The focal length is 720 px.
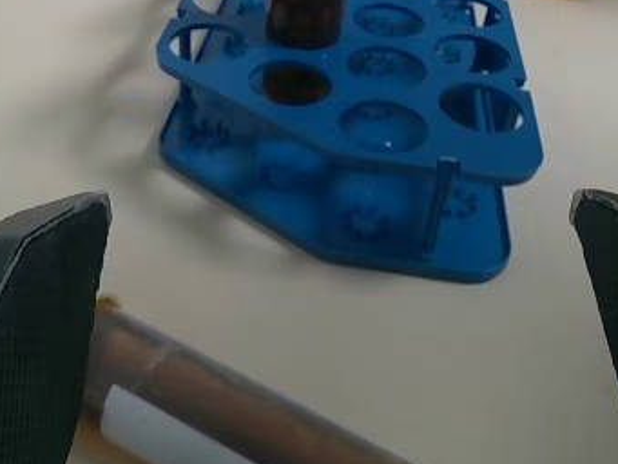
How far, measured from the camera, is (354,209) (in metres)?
0.24

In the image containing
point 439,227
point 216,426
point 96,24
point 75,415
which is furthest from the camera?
point 96,24

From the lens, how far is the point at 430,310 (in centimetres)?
22.9

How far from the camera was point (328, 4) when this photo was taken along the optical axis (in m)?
0.24

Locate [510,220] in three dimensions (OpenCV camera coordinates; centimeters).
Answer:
(7.2, -0.5, 26.2)

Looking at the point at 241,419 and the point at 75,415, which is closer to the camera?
the point at 75,415

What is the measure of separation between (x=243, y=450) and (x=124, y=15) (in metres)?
0.25

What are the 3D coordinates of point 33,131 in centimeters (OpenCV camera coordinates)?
(-10.8, -3.9, 27.3)

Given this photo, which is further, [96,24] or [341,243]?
[96,24]

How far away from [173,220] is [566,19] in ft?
0.85

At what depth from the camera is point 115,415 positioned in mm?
171

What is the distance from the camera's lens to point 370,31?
27.7cm

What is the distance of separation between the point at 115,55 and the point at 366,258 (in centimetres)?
16.2

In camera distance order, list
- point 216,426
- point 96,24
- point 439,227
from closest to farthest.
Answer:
point 216,426 → point 439,227 → point 96,24

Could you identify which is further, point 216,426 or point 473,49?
point 473,49

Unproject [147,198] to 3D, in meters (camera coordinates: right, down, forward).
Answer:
(-0.057, -0.012, 0.253)

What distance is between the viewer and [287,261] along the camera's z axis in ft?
0.78

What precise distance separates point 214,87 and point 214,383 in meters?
0.10

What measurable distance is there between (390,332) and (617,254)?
0.13 m

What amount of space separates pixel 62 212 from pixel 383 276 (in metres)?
0.16

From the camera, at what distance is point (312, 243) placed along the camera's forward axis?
0.24 m

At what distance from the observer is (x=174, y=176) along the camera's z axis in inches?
10.30

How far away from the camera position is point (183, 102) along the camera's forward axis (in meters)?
0.28
